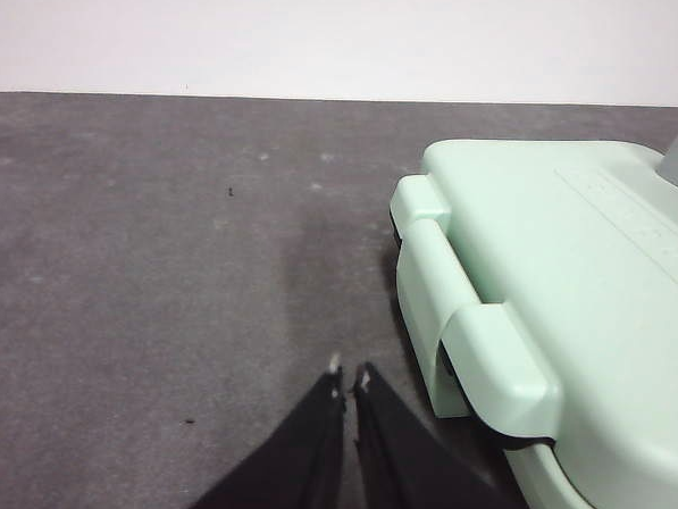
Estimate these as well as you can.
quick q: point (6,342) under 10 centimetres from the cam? no
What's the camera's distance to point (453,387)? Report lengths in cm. 24.0 centimetres
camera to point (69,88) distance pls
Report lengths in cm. 64.3 centimetres
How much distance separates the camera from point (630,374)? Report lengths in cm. 17.1 centimetres
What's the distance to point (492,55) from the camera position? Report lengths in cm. 69.5 centimetres
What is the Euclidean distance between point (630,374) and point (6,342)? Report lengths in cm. 30.2 centimetres
